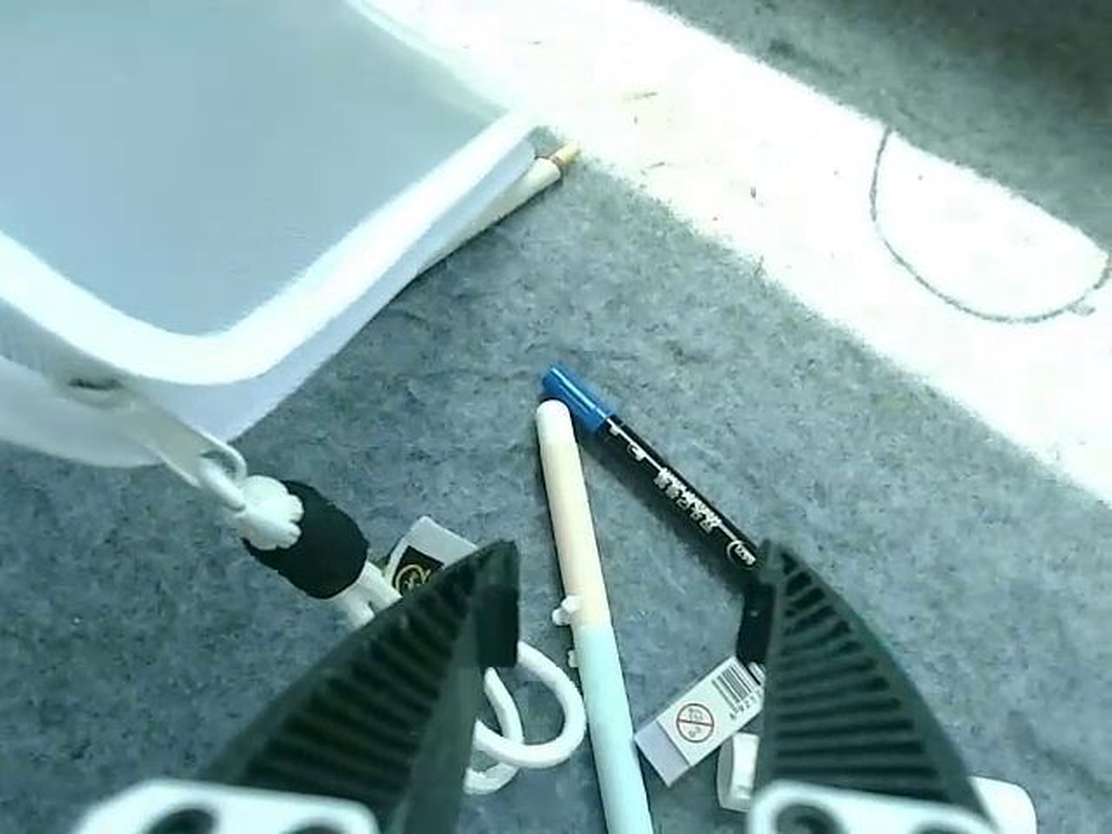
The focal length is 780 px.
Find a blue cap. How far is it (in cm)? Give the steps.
Pixel: (588, 409)
Endpoints: (546, 372), (602, 421)
Span in pixels = sqrt((602 - 546)**2 + (421 - 372)**2) = 74 px
Real span ~ 2.5 cm
Distance = focal length * real span / span in pixels = 780 * 2.5 / 74 = 26.4 cm
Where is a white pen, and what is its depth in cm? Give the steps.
Pixel: (584, 608)
Endpoints: (567, 623), (608, 615)
Span in pixels = sqrt((608 - 567)**2 + (623 - 615)**2) = 42 px
Real span ~ 1.2 cm
Distance = focal length * real span / span in pixels = 780 * 1.2 / 42 = 22.3 cm
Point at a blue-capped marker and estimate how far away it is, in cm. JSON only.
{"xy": [562, 386], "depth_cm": 25.0}
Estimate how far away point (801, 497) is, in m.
0.25
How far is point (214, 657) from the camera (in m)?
0.22
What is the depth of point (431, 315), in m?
0.27
